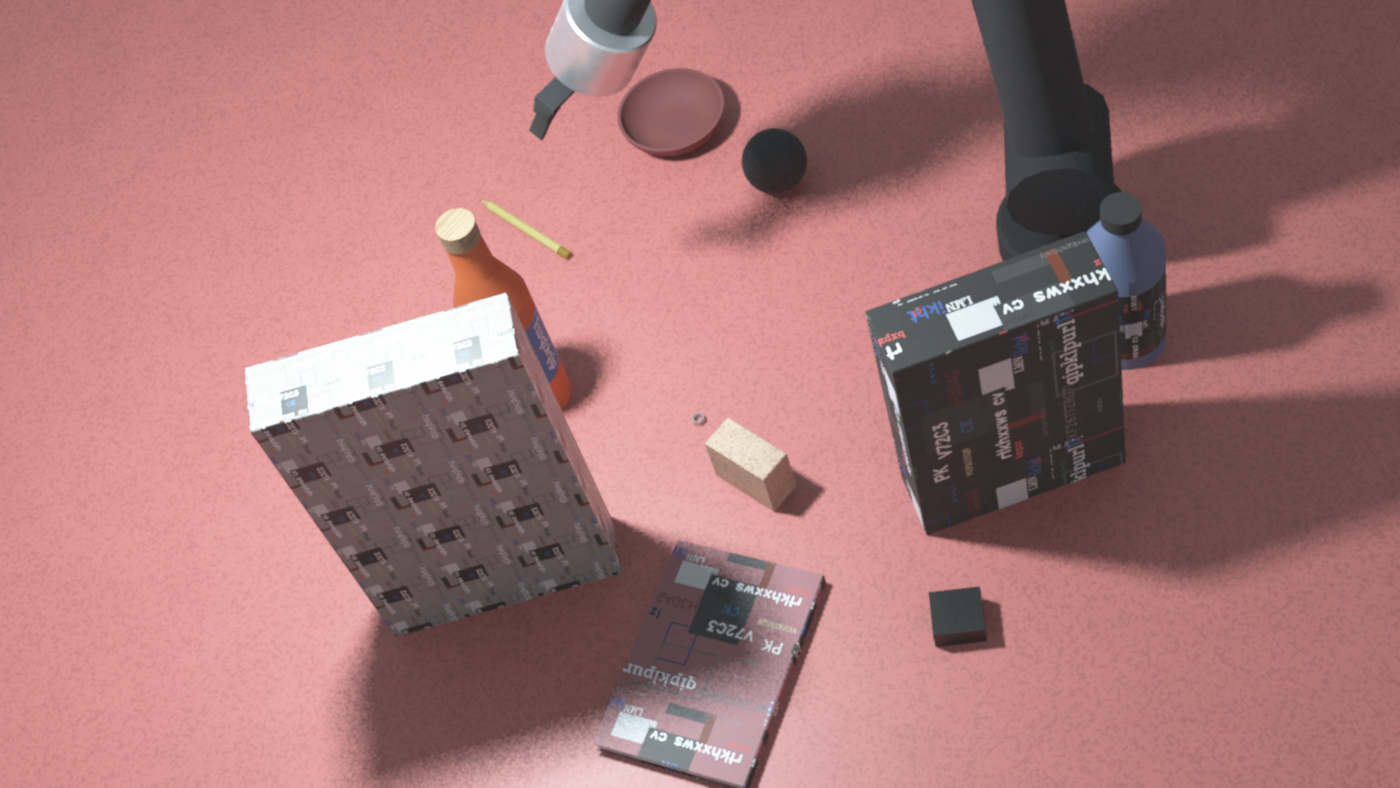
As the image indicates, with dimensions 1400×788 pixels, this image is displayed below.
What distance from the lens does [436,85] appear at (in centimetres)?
190.5

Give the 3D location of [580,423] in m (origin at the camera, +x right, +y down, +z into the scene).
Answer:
(-0.098, 0.024, 1.657)

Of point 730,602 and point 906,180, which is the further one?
point 906,180

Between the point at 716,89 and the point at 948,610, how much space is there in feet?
1.843

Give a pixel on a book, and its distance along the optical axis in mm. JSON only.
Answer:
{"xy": [711, 665], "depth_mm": 1497}

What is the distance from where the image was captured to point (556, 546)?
1.519m

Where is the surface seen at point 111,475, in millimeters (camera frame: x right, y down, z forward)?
(-504, 70, 1723)

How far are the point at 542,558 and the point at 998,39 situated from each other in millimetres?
512

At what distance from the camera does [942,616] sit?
4.836ft

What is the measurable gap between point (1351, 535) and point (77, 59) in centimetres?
131.0

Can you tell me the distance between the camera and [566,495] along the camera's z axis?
4.811ft

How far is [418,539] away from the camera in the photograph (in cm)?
147.4

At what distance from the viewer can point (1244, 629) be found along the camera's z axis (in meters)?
1.443

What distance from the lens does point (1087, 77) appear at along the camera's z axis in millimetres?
1754

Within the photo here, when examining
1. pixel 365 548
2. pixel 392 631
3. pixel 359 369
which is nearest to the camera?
pixel 359 369

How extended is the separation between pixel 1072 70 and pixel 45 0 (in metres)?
1.145

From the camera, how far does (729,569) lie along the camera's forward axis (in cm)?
153.9

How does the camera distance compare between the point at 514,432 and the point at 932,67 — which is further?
the point at 932,67
